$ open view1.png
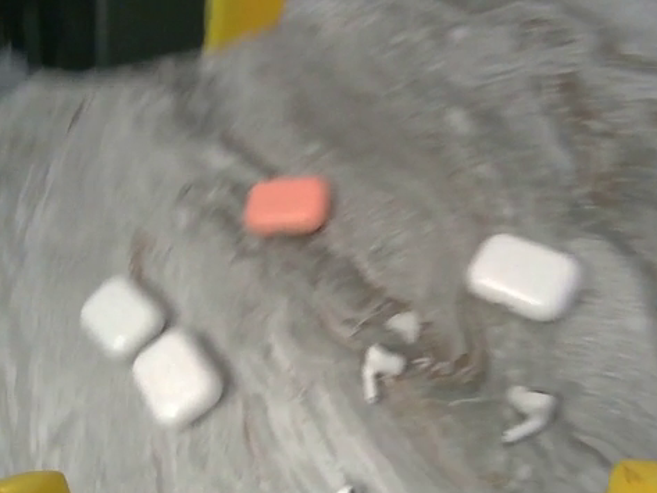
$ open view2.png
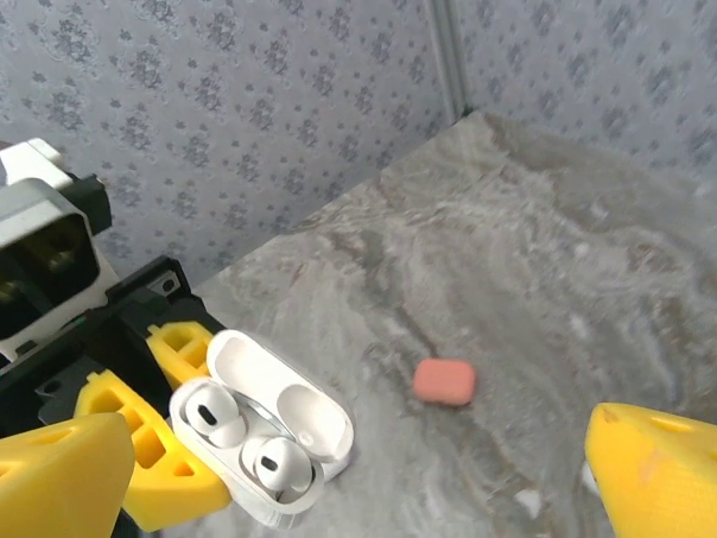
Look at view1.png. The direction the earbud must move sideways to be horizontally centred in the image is left.
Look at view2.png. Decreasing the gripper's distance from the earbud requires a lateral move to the left.
